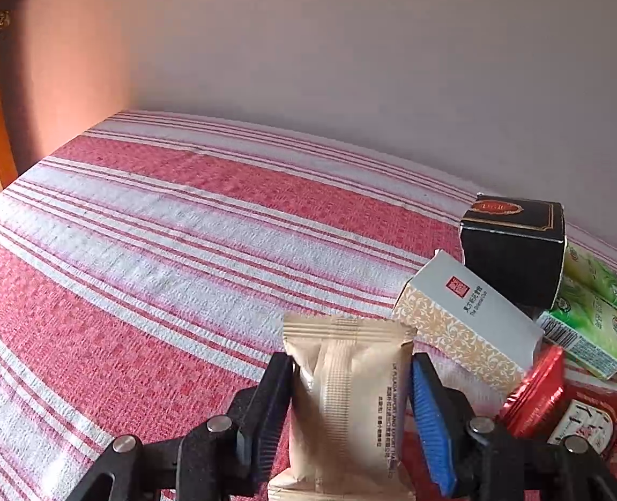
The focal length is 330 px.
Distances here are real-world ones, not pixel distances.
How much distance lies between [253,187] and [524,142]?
0.891ft

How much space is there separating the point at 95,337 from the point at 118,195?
0.445 ft

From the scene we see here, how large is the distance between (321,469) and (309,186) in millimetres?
213

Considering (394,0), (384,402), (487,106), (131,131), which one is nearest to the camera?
(384,402)

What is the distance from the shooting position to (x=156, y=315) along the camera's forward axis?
0.162 metres

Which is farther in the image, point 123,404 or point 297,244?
point 297,244

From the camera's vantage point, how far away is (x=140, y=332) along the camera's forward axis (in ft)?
0.501

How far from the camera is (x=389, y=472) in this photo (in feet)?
0.295

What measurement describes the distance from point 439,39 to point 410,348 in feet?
0.938

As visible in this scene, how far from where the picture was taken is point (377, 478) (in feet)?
0.295

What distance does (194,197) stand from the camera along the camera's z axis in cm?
24.0

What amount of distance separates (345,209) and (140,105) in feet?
1.165

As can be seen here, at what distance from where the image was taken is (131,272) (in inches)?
7.14

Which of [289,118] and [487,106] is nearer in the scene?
[487,106]

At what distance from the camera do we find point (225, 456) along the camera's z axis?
0.066 metres

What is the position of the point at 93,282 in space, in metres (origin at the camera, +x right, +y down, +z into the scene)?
(-0.134, 0.016, 0.172)

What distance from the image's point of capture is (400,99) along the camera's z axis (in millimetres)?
299

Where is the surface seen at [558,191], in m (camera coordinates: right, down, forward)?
(0.276, -0.074, 0.288)

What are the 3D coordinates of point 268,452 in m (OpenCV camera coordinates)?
(-0.012, 0.053, 0.076)

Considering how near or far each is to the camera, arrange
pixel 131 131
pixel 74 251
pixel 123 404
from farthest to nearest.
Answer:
1. pixel 131 131
2. pixel 74 251
3. pixel 123 404

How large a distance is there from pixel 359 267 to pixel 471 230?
0.072 meters

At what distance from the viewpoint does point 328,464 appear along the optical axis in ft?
0.307

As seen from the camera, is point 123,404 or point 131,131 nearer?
point 123,404
